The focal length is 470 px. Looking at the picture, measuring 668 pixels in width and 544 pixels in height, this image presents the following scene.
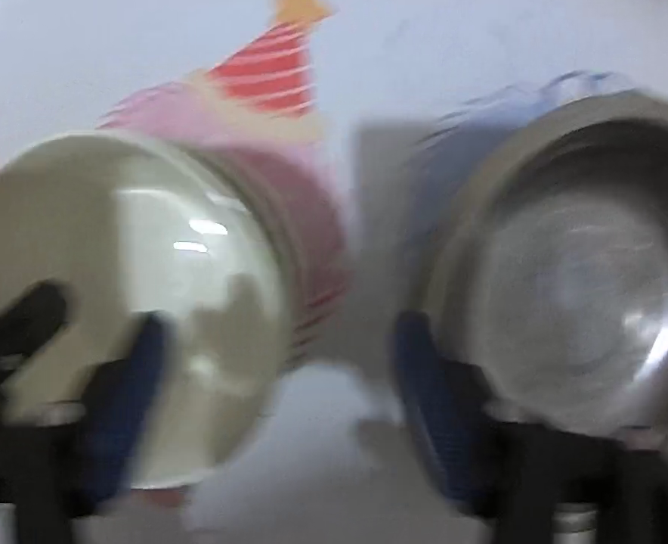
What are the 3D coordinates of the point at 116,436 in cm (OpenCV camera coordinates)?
(-3.8, 3.2, 7.5)

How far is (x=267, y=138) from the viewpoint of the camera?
0.21 metres

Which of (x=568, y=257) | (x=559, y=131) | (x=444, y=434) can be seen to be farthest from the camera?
(x=568, y=257)

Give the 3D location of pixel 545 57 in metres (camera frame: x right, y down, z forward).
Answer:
(0.107, -0.100, 0.193)

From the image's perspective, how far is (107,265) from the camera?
0.583 feet

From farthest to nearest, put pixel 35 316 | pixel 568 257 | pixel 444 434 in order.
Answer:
1. pixel 568 257
2. pixel 35 316
3. pixel 444 434

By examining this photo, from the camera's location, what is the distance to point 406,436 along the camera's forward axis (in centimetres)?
23.0

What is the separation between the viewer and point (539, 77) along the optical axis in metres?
0.20

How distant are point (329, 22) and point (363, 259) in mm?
116

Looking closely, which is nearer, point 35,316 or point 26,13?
point 35,316

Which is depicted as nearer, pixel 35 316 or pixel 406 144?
pixel 35 316

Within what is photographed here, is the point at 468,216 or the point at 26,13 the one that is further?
the point at 26,13

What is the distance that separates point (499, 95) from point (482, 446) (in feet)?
0.57

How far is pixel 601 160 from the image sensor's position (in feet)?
0.57

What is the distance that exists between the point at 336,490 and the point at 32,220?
0.20 meters

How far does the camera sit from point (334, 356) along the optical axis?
0.745 ft

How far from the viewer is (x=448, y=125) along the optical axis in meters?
0.20

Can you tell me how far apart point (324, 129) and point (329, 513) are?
0.685 feet

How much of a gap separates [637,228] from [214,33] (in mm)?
236

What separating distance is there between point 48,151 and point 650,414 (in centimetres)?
29.4

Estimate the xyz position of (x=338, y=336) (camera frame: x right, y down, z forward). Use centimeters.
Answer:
(0.3, 3.1, 22.5)

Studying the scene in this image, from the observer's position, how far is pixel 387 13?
0.20 metres

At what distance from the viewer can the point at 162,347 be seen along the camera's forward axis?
0.334 feet
